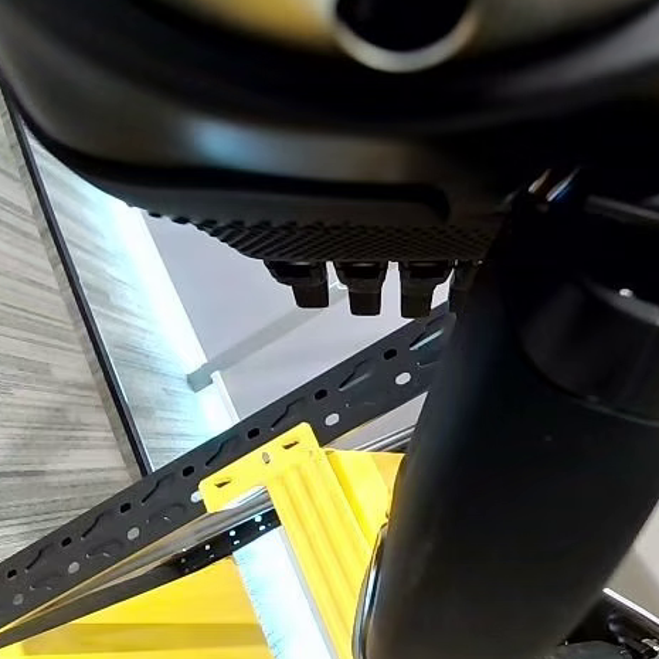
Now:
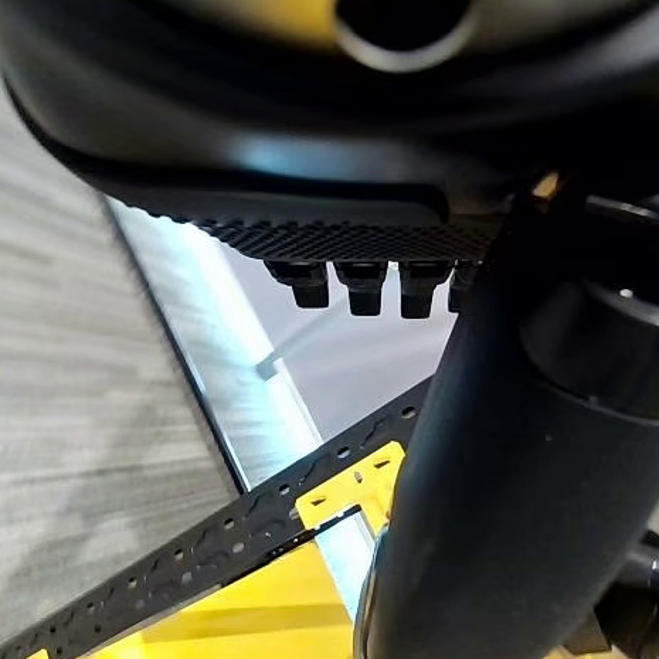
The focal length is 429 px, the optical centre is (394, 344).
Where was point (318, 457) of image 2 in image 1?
[226, 438]
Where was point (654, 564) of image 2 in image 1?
hidden
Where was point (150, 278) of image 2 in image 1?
[78, 275]
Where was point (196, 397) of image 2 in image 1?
[115, 403]
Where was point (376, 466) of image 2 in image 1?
[284, 447]
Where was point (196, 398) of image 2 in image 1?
[115, 405]
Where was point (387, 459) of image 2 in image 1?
[296, 440]
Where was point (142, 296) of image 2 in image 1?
[67, 293]
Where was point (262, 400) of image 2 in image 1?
[191, 411]
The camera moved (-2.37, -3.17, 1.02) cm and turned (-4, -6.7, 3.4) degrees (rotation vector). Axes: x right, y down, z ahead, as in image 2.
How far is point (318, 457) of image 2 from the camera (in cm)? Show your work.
Same point in image 1: (226, 438)
Lens distortion: small
Without the rotation = (226, 438) rotated by (4, 6.7, -3.4) degrees = (288, 412)
Shift in y = 412 - 457 = -45 px
Pixels from centre = 412 - 344 = 68 px
Depth = (focal length * move down - pixels from centre * move ahead) / shift = (429 * (-3.17) - 68 * 1.02) / (-45) = (-1359.93 - 69.36) / (-45) = -1429.29 / (-45) = 31.8 cm
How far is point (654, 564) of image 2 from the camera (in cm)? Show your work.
Same point in image 1: hidden, so can't triangulate
Estimated depth ≈ 27.6 cm
